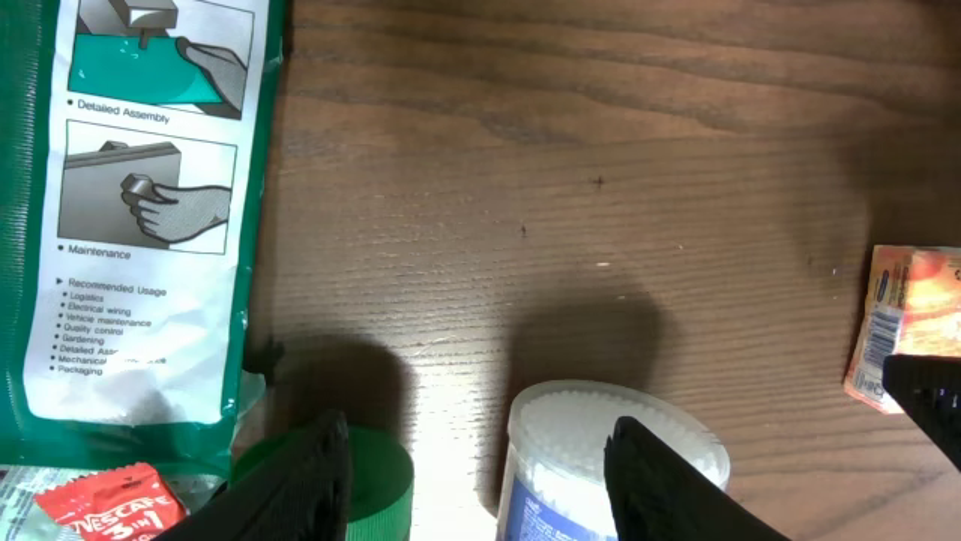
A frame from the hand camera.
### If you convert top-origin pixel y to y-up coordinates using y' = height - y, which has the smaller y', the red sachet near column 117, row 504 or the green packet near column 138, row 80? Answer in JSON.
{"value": "the red sachet"}

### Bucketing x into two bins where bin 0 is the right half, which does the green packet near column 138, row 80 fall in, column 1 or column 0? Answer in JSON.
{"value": "column 1"}

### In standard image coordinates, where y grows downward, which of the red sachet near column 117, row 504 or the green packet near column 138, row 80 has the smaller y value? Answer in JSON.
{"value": "the green packet"}

